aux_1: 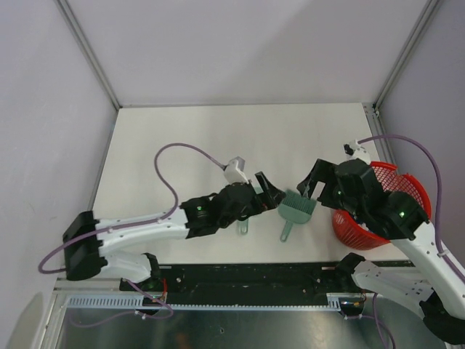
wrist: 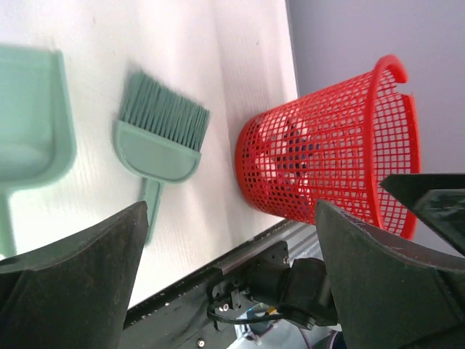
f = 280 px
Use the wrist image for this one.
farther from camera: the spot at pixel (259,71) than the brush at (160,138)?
yep
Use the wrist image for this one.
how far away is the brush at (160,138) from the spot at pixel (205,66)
Roughly 138 mm.
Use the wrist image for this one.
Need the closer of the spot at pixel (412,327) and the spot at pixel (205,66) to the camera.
I'd say the spot at pixel (412,327).
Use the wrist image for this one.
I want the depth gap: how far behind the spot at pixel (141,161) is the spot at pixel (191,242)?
Looks like 54 mm.
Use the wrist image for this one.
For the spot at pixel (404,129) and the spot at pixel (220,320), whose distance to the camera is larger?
The spot at pixel (404,129) is the more distant one.
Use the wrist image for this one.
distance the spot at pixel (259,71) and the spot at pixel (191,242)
Approximately 317 mm.
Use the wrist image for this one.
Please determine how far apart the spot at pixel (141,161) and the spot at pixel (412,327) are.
I'd say 304 mm.
